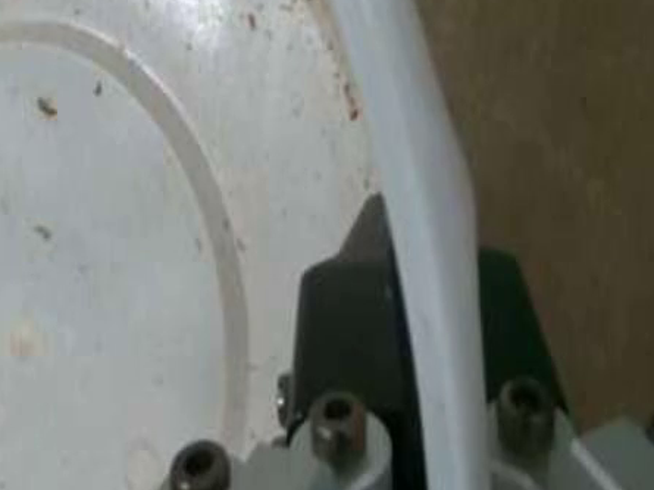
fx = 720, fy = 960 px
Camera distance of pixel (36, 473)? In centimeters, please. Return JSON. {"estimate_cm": 19.0}
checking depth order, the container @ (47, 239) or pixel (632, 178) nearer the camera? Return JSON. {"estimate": "container @ (47, 239)"}
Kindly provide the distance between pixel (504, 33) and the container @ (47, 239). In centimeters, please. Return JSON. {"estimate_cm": 61.3}
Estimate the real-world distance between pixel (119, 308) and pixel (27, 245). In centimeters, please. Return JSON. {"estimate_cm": 2.8}
